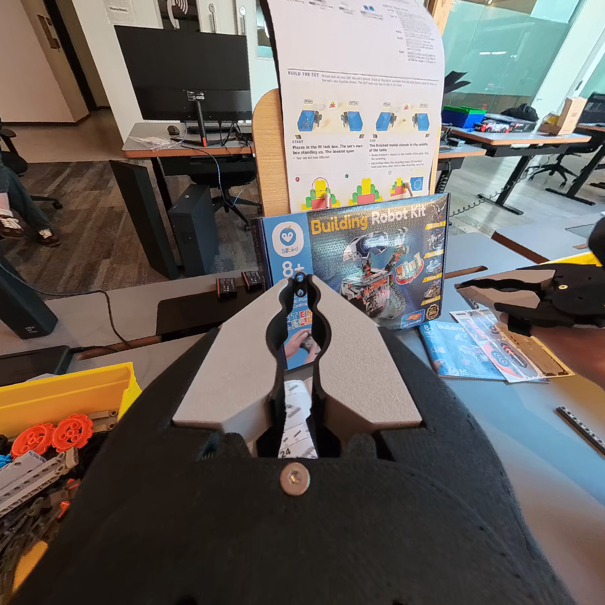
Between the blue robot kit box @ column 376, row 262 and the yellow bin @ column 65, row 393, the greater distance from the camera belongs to the blue robot kit box.
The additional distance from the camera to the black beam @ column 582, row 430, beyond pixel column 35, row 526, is 11 cm.
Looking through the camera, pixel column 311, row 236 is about 34 cm away.
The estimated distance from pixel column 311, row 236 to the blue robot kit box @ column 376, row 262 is 12 cm.
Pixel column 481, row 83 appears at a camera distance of 413 cm.
